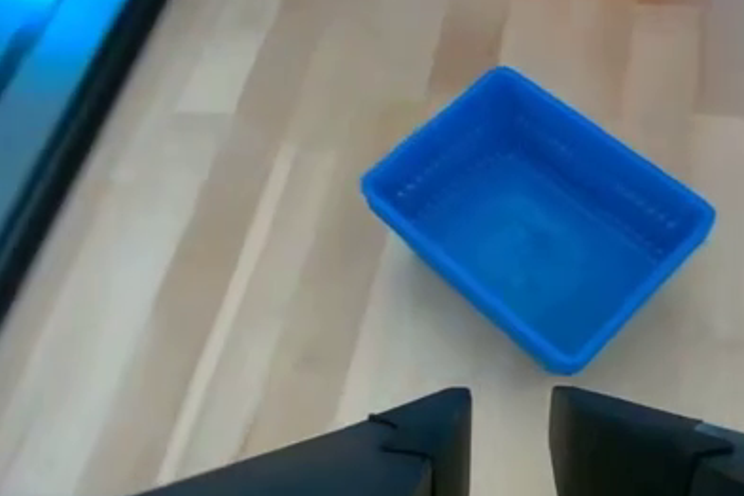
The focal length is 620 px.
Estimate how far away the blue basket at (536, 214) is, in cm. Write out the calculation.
Real span: about 12.2 cm
Edges: (459, 291), (603, 130)
Span in the image = sqrt((603 - 459)^2 + (291 - 130)^2) = 216 px
Distance from the camera = focal length * real span / span in the image = 620 * 12.2 / 216 = 35.0 cm
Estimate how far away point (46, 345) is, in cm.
40.2
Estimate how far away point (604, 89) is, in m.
0.448
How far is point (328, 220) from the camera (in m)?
0.423
